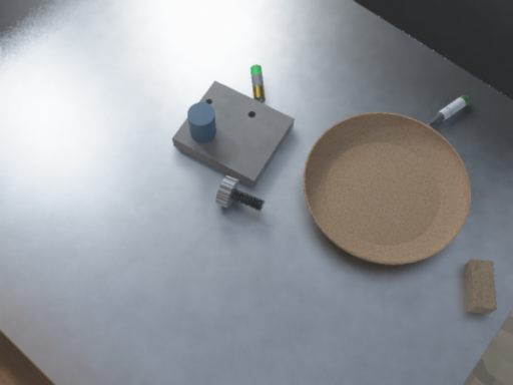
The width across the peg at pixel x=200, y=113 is 4.4 cm.
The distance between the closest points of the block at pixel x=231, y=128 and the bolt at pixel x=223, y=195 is 1.2 cm.
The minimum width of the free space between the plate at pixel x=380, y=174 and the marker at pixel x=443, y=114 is 2.1 cm.
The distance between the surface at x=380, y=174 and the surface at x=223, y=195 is 26.6 cm.
